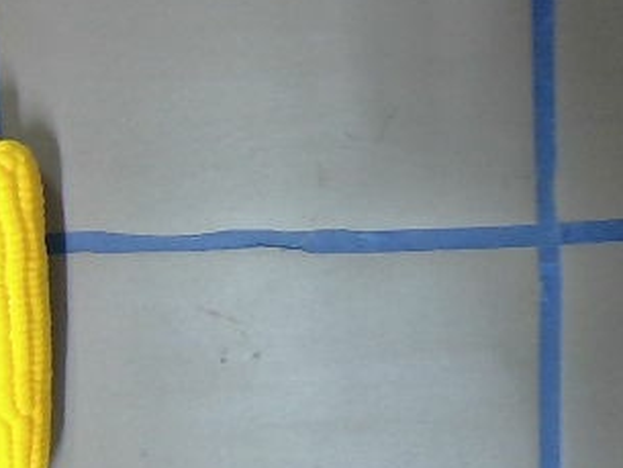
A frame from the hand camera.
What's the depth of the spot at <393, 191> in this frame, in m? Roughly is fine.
Roughly 0.42 metres
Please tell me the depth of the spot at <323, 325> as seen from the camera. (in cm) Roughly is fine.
Roughly 43 centimetres
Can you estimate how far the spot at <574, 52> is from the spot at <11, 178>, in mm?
Roughly 240 millimetres
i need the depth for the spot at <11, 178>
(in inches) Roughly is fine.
Roughly 16 inches
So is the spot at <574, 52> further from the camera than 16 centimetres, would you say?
Yes
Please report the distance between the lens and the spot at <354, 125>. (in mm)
Roughly 418 millimetres
